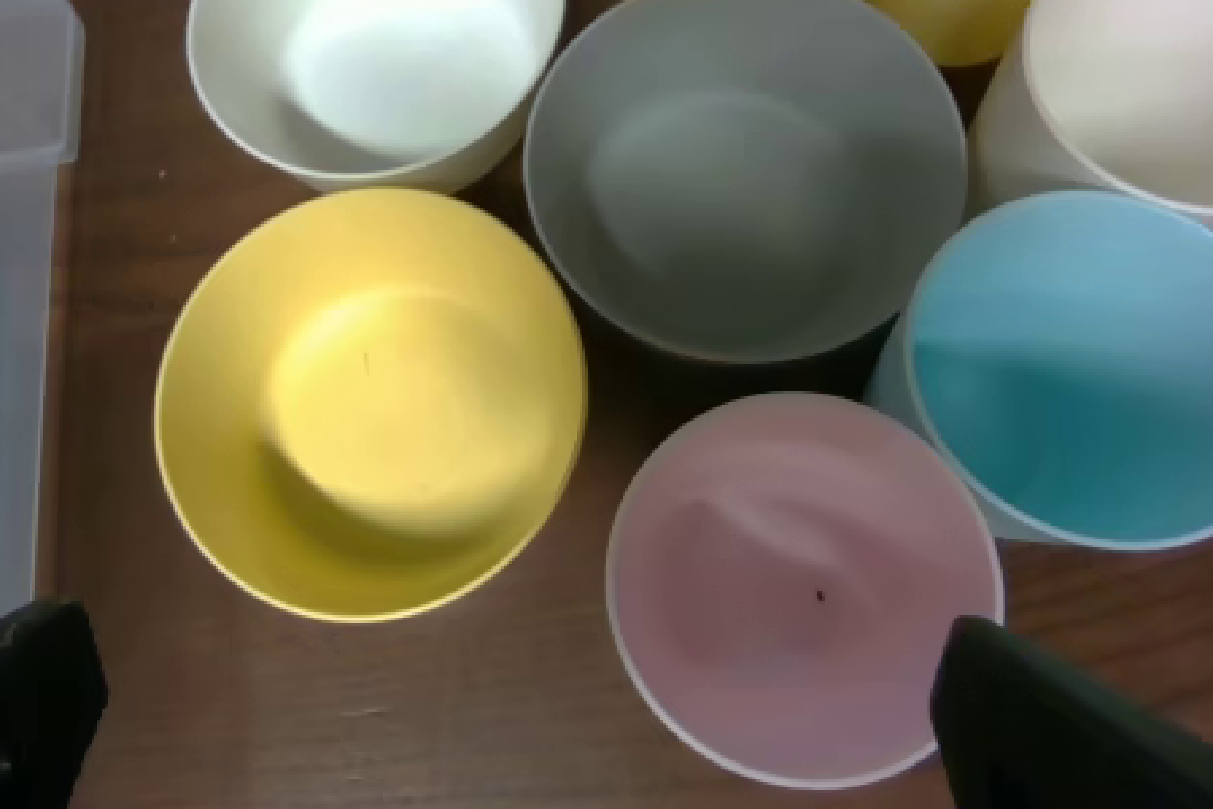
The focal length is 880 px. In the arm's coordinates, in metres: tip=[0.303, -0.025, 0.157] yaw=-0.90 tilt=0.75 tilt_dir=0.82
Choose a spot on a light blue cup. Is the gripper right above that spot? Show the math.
Light blue cup: pixel (1095, 360)
Going straight down, the gripper lands at: (582, 655)
Gap right in the picture: about 0.138 m
Gap up in the picture: about 0.074 m
Picture right, in the arm's axes = (cos(yaw), sin(yaw)) = (cos(-0.90), sin(-0.90)) = (0.622, -0.783)
Picture up, in the arm's axes = (-sin(yaw), cos(yaw)) = (0.783, 0.622)
Move = gap right * picture right + gap up * picture up = 0.138 * (0.622, -0.783) + 0.074 * (0.783, 0.622) = (0.144, -0.062) m
Target = tip + move = (0.303, -0.025) + (0.144, -0.062) = (0.447, -0.087) m
Length of the move = sqrt(0.144^2 + (-0.062)^2) = 0.157 m
Lined up (within 0.02 m)? 0.157 >= 0.02, so no
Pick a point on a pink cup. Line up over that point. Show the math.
Pink cup: pixel (801, 554)
Going straight down, the gripper lands at: (582, 655)
Gap right in the picture: about 0.062 m
Gap up in the picture: about 0.027 m
Picture right, in the arm's axes = (cos(yaw), sin(yaw)) = (cos(-0.90), sin(-0.90)) = (0.622, -0.783)
Picture up, in the arm's axes = (-sin(yaw), cos(yaw)) = (0.783, 0.622)
Move = gap right * picture right + gap up * picture up = 0.062 * (0.622, -0.783) + 0.027 * (0.783, 0.622) = (0.060, -0.032) m
Target = tip + move = (0.303, -0.025) + (0.060, -0.032) = (0.363, -0.057) m
Length of the move = sqrt(0.060^2 + (-0.032)^2) = 0.068 m
Lined up before the move (within 0.02 m)? 0.068 >= 0.02, so no
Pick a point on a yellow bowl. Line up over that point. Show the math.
Yellow bowl: pixel (370, 403)
Going straight down, the gripper lands at: (582, 655)
Gap right in the picture: about -0.066 m
Gap up in the picture: about 0.075 m
Picture right, in the arm's axes = (cos(yaw), sin(yaw)) = (cos(-0.90), sin(-0.90)) = (0.622, -0.783)
Picture up, in the arm's axes = (-sin(yaw), cos(yaw)) = (0.783, 0.622)
Move = gap right * picture right + gap up * picture up = -0.066 * (0.622, -0.783) + 0.075 * (0.783, 0.622) = (0.018, 0.098) m
Target = tip + move = (0.303, -0.025) + (0.018, 0.098) = (0.321, 0.073) m
Length of the move = sqrt(0.018^2 + 0.098^2) = 0.100 m
Lined up before the move (within 0.02 m)? 0.100 >= 0.02, so no
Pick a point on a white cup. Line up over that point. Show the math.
White cup: pixel (1179, 95)
Going straight down, the gripper lands at: (582, 655)
Gap right in the picture: about 0.168 m
Gap up in the picture: about 0.146 m
Picture right, in the arm's axes = (cos(yaw), sin(yaw)) = (cos(-0.90), sin(-0.90)) = (0.622, -0.783)
Picture up, in the arm's axes = (-sin(yaw), cos(yaw)) = (0.783, 0.622)
Move = gap right * picture right + gap up * picture up = 0.168 * (0.622, -0.783) + 0.146 * (0.783, 0.622) = (0.219, -0.041) m
Target = tip + move = (0.303, -0.025) + (0.219, -0.041) = (0.522, -0.066) m
Length of the move = sqrt(0.219^2 + (-0.041)^2) = 0.223 m
Lined up before the move (within 0.02 m)? 0.223 >= 0.02, so no
